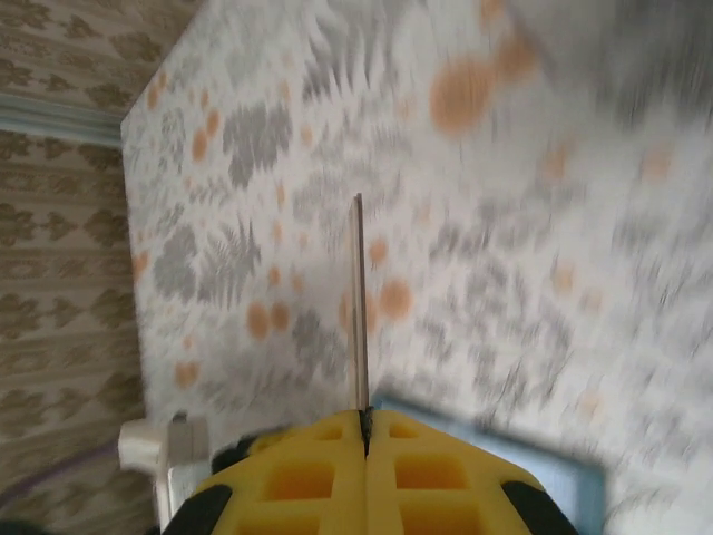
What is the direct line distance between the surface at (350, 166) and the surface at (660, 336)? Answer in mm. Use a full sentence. Going straight from the surface at (350, 166) to the surface at (660, 336) covers 235 mm.
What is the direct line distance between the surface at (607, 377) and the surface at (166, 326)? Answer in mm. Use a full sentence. Going straight from the surface at (607, 377) to the surface at (166, 326) covers 572 mm.
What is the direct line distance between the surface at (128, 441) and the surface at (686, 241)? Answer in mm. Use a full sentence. Going straight from the surface at (128, 441) to the surface at (686, 241) covers 321 mm.
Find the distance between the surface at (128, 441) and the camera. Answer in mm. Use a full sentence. The surface at (128, 441) has a depth from the camera of 266 mm.
